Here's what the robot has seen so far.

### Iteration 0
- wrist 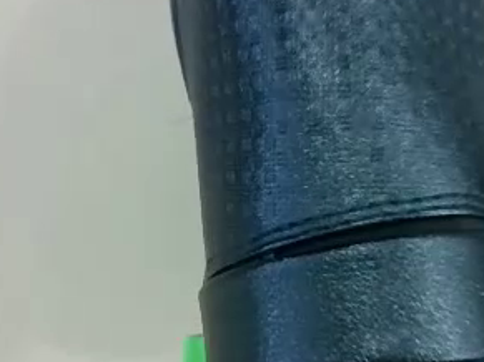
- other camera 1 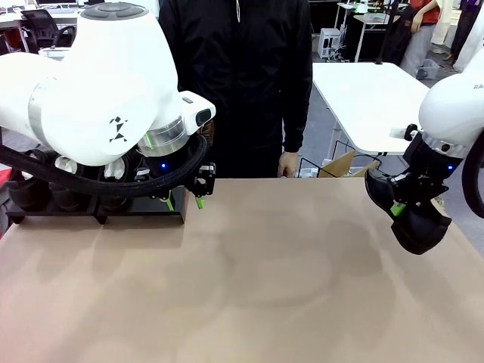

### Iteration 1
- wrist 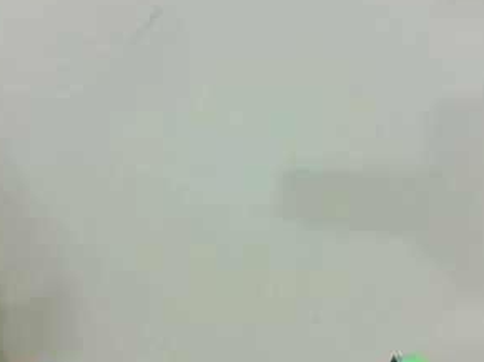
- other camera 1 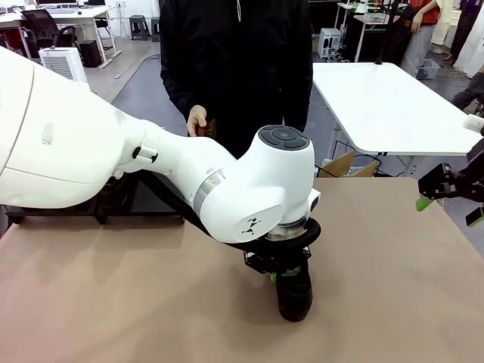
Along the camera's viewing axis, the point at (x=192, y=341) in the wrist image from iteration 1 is 35.9 centimeters out.
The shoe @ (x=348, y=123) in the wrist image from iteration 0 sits 9.6 centimeters from the camera.
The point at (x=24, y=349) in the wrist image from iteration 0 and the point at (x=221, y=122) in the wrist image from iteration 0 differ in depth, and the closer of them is the point at (x=221, y=122) in the wrist image from iteration 0.
